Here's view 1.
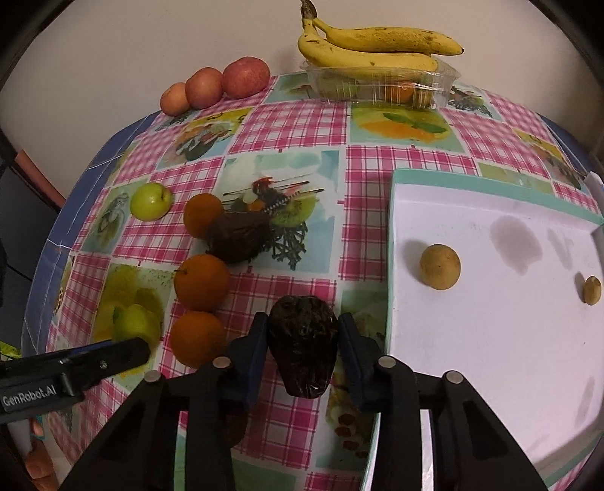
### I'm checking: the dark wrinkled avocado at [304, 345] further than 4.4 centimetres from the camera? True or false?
true

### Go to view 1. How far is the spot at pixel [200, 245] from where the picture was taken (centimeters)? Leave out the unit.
17.7

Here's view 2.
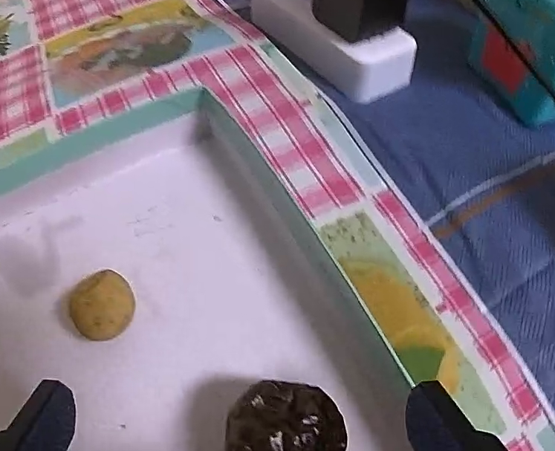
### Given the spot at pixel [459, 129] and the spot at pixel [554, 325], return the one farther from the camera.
spot at pixel [459, 129]

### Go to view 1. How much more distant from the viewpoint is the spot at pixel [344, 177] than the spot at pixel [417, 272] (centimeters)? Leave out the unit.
4.6

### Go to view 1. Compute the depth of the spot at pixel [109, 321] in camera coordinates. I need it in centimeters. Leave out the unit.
16.4

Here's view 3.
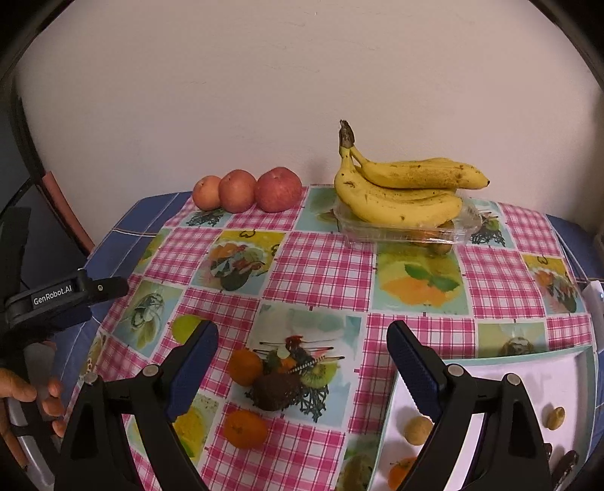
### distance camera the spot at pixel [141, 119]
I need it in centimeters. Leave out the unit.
39.4

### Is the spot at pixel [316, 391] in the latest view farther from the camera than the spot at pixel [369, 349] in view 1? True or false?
true

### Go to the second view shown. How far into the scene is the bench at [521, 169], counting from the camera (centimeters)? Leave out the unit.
21.6

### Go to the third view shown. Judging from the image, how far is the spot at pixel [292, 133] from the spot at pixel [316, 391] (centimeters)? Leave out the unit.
38.6

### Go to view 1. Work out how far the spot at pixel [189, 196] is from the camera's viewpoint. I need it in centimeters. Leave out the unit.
20.8

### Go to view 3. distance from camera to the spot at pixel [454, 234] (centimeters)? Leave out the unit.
22.0

